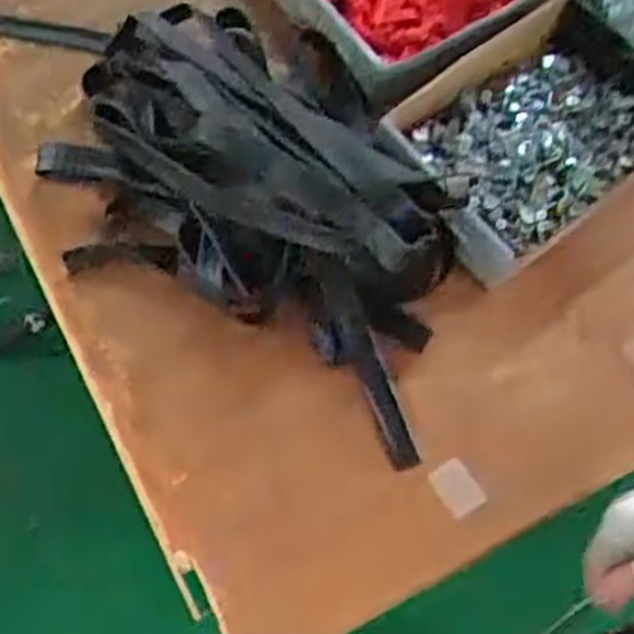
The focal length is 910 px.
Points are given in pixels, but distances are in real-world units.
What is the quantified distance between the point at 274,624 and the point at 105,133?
41.8cm

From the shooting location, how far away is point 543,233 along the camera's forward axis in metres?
0.771

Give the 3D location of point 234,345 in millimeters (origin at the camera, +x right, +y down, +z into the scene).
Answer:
(-65, 23, 728)

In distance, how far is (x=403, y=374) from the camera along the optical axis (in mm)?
738

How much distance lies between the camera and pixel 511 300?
29.80 inches

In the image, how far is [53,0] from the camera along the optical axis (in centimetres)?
86.2

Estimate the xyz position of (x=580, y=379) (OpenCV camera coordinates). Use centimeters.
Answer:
(20.9, 4.9, 74.7)

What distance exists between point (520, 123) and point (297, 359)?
28.6cm

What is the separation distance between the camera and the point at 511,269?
29.43 inches

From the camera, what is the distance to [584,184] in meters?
0.784

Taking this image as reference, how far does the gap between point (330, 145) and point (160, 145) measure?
0.138 meters

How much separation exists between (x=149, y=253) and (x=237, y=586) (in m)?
0.271

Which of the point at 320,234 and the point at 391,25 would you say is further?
the point at 391,25

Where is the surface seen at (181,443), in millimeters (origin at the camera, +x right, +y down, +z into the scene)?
(-105, 98, 709)

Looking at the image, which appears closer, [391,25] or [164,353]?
[164,353]

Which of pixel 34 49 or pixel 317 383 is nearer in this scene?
pixel 317 383

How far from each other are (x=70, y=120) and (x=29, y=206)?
95 mm

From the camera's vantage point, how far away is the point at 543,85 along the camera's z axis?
31.89 inches

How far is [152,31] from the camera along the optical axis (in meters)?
0.762

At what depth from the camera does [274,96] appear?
76.9cm

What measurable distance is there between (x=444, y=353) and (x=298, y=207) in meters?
0.169
